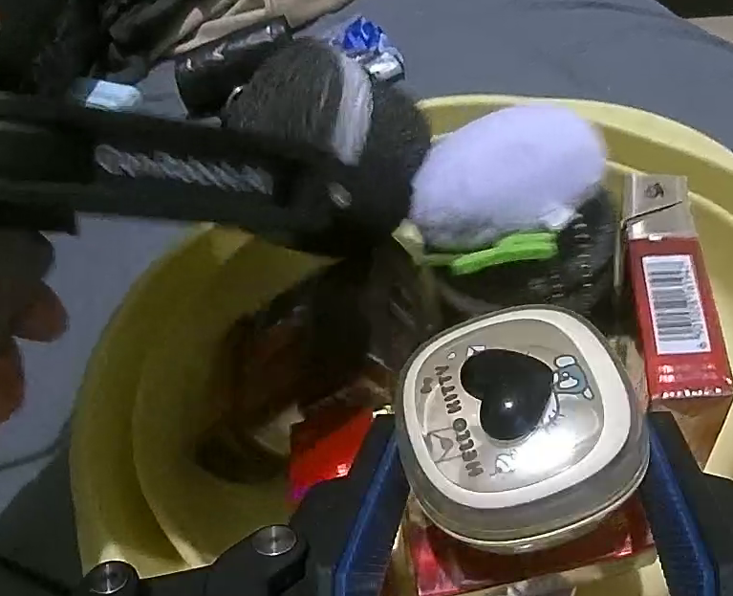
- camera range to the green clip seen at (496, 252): 15.3 centimeters.
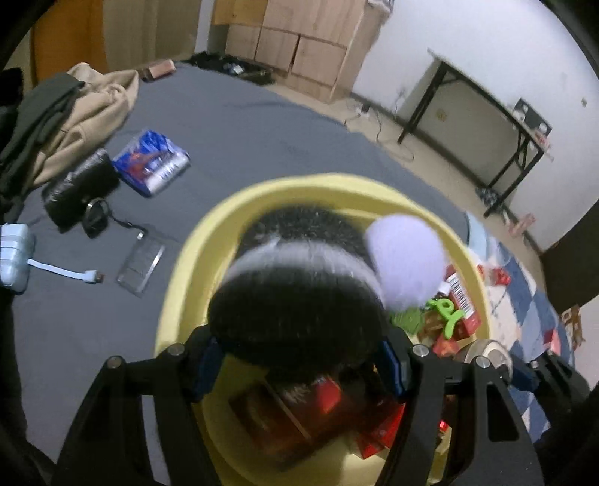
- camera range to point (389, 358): 7.4 centimeters.
